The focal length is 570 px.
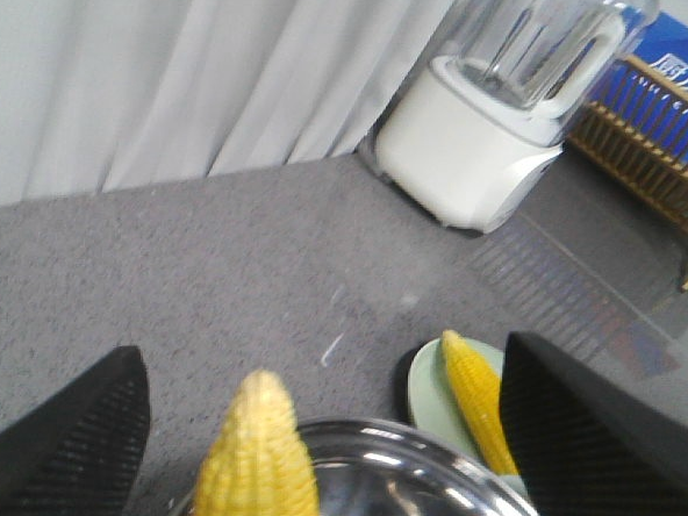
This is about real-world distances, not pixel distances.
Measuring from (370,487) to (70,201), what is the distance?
0.352 m

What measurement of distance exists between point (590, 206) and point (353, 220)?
0.652 meters

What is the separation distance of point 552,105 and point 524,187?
125 millimetres

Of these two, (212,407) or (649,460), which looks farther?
(212,407)

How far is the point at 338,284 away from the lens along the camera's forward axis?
59.1 cm

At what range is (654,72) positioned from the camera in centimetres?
100.0

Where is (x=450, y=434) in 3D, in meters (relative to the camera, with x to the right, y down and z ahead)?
(0.090, 0.149, 0.498)

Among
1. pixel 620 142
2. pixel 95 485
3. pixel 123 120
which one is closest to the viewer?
pixel 95 485

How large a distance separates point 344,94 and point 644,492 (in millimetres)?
653

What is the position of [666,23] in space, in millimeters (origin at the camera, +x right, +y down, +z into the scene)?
(711, -518, 1279)

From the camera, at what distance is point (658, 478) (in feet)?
0.231

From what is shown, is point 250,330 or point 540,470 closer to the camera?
point 540,470

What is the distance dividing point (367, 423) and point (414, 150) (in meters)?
0.510

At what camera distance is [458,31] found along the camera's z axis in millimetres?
728

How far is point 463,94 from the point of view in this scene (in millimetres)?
698

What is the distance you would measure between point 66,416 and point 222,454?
114 mm

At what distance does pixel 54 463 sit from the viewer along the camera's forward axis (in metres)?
0.079

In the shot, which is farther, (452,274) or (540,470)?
(452,274)

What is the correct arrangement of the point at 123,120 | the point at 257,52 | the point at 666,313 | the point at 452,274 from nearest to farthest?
the point at 123,120, the point at 257,52, the point at 452,274, the point at 666,313

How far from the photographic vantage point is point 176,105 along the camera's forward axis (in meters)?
0.487

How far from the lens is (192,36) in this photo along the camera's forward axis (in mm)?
443

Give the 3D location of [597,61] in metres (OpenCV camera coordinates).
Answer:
(0.326, -0.254, 0.744)

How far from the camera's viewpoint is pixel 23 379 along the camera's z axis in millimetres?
363
